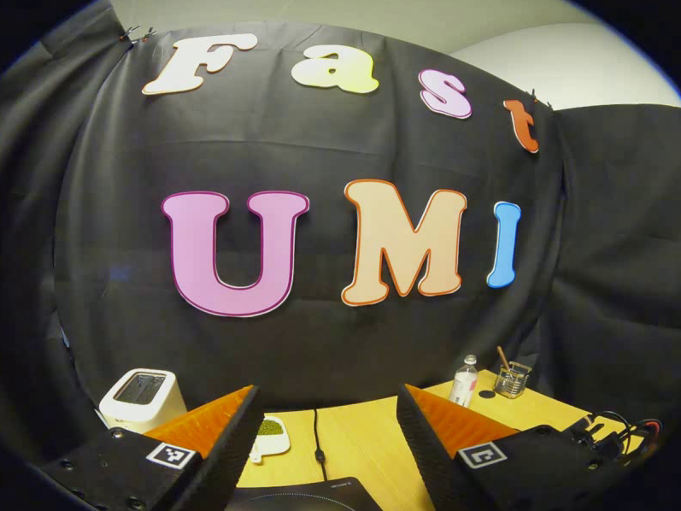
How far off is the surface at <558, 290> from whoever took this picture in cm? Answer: 81.8cm
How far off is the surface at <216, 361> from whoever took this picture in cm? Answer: 50.9cm
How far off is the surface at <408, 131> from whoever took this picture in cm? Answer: 59.4cm
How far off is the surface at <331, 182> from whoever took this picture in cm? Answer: 54.5cm
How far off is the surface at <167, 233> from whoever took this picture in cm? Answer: 46.8cm
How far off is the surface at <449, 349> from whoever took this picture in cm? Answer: 69.0cm
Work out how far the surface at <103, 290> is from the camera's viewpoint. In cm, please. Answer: 42.4cm
